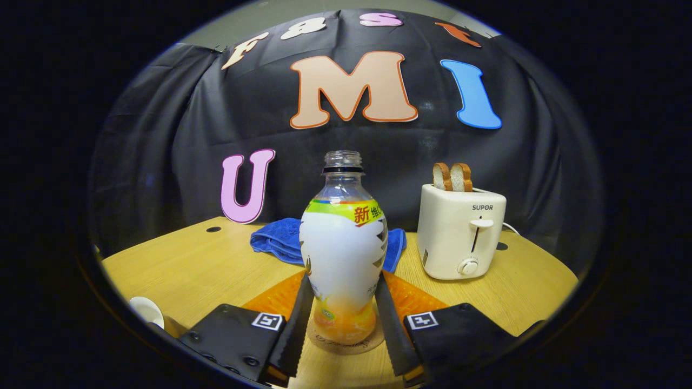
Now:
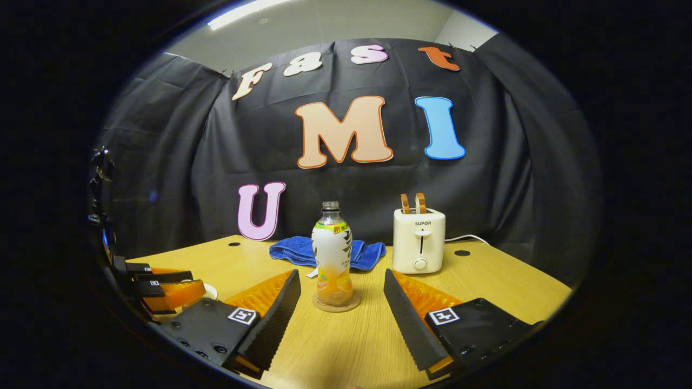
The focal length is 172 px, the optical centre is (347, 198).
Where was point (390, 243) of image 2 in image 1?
[412, 229]
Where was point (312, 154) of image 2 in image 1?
[310, 111]
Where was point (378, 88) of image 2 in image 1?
[395, 46]
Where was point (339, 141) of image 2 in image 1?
[347, 96]
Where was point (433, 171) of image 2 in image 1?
[467, 140]
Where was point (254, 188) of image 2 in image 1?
[239, 158]
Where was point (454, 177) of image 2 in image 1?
[490, 150]
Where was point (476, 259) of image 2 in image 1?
[515, 255]
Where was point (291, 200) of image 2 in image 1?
[283, 171]
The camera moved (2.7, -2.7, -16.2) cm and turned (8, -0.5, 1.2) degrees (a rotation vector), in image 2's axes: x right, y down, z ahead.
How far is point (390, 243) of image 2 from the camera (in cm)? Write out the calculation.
In image 1: (412, 229)
Lens distortion: too large to triangulate
Depth ≈ 61.1 cm
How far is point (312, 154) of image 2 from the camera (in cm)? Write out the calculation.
In image 1: (310, 111)
Lens distortion: too large to triangulate
Depth ≈ 65.6 cm
